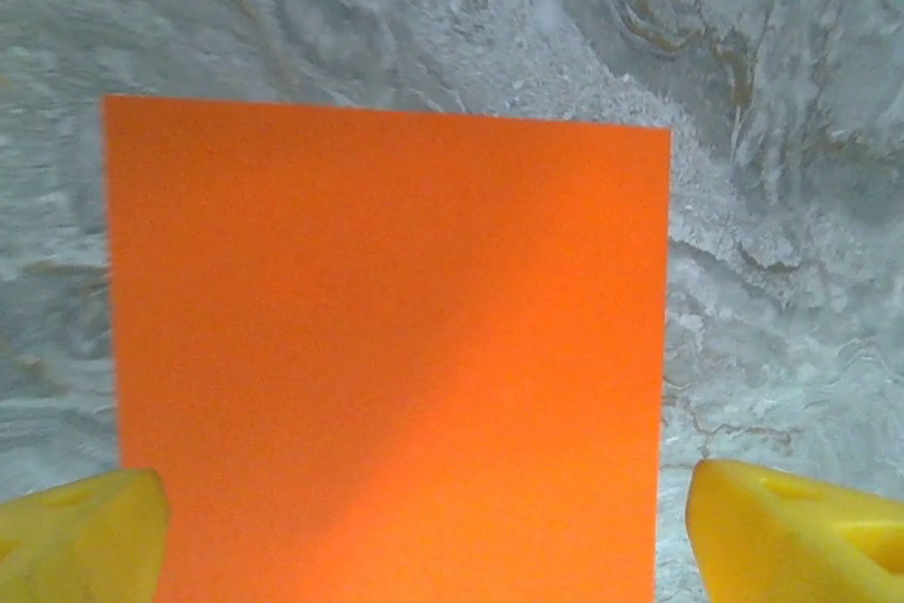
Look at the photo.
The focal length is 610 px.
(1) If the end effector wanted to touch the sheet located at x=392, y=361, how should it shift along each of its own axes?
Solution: left: 0.4 inches, down: 1.6 inches, forward: 3.8 inches
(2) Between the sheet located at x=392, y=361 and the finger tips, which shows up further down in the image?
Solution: the finger tips
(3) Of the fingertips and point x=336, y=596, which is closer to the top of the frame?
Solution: the fingertips
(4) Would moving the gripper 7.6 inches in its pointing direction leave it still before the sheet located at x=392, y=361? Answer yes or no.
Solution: no
